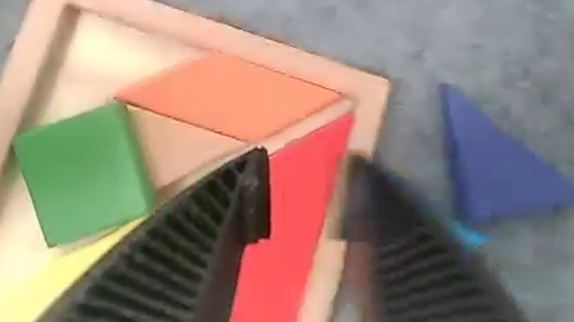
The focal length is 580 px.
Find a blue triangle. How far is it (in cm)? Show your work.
Position in the image: (493, 161)
Edge pixels: (458, 210), (515, 138)
Apparent size = sqrt((515 - 458)^2 + (210 - 138)^2) = 92 px
True size: about 3.3 cm
Distance from the camera = focal length * true size / apparent size = 580 * 3.3 / 92 = 20.8 cm
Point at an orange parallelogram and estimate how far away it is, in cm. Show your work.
Position in the image: (234, 96)
Edge pixels: (219, 132), (242, 60)
Apparent size = sqrt((242 - 219)^2 + (132 - 60)^2) = 76 px
True size: about 2.6 cm
Distance from the camera = focal length * true size / apparent size = 580 * 2.6 / 76 = 19.8 cm
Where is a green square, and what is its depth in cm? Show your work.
Position in the image: (83, 171)
Edge pixels: (67, 119), (105, 232)
Apparent size = sqrt((105 - 67)^2 + (232 - 119)^2) = 119 px
True size: about 3.7 cm
Distance from the camera = focal length * true size / apparent size = 580 * 3.7 / 119 = 18.0 cm
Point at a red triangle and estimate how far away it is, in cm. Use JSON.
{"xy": [295, 251], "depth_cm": 19.3}
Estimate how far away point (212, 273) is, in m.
0.093
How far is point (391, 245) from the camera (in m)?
0.098
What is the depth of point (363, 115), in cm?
20.3
